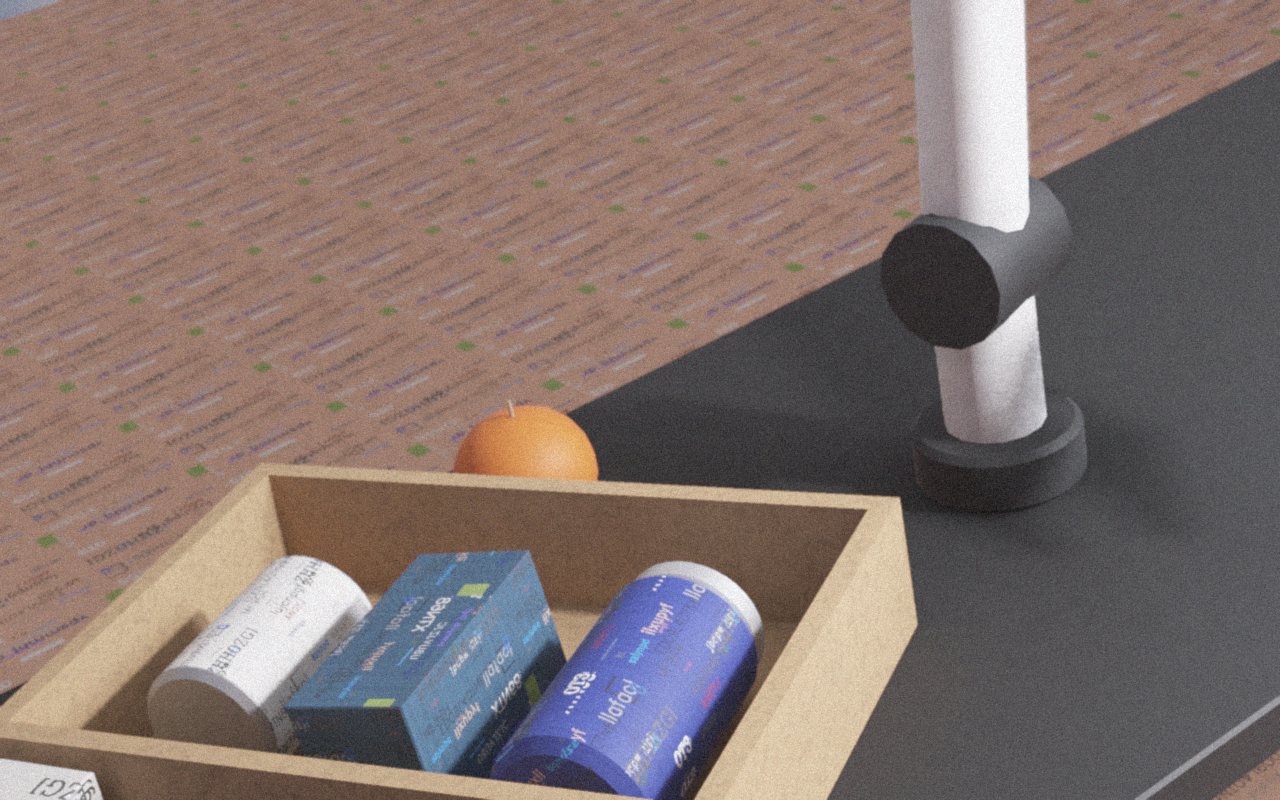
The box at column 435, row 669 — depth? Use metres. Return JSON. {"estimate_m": 0.99}
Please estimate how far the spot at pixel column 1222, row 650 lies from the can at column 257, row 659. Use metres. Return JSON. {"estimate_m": 0.47}
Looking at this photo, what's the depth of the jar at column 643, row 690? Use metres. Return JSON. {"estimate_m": 0.96}
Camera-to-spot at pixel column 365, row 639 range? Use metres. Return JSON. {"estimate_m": 1.03}
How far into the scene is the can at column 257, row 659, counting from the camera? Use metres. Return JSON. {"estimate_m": 1.06}
